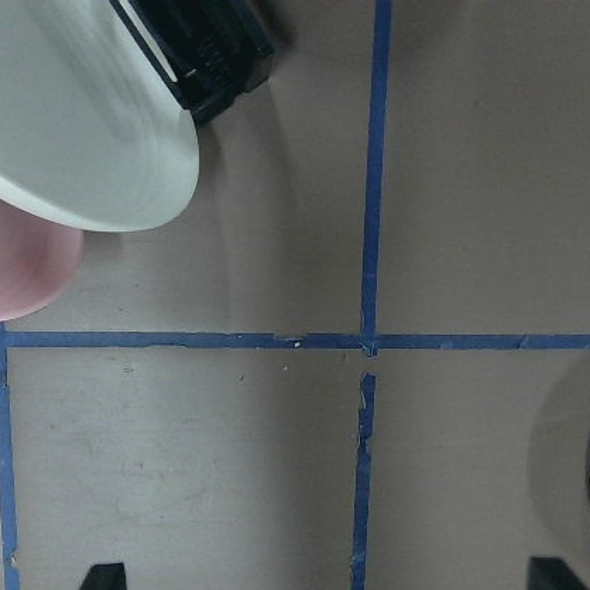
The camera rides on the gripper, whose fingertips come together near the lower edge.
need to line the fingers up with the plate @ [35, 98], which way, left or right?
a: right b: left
b: left
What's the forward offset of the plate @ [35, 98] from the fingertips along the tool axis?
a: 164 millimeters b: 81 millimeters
a: 164 millimeters
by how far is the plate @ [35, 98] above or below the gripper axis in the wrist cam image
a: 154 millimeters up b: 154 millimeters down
a: 154 millimeters up
